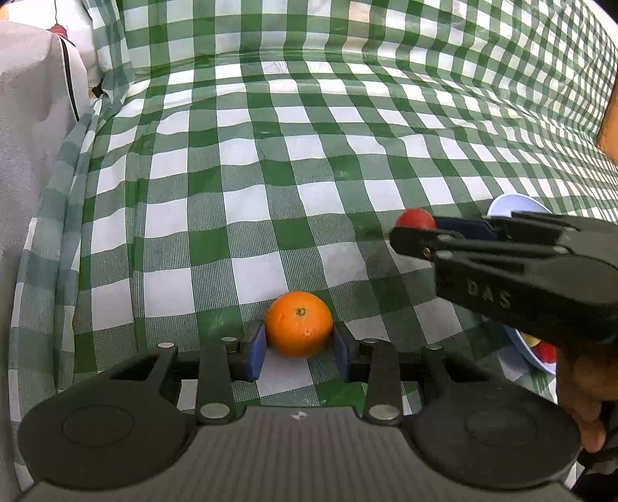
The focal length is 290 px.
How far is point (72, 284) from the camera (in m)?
0.156
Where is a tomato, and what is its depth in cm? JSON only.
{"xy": [417, 218], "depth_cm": 17.5}
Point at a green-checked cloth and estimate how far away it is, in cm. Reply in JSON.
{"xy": [252, 152], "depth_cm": 23.7}
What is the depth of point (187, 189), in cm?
20.9
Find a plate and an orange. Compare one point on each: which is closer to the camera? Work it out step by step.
Plate: at (509, 202), depth ≈ 24.3 cm
Orange: at (299, 321), depth ≈ 13.9 cm
Comparison: 13.9 < 24.3
Closer: orange
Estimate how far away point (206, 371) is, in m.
0.077
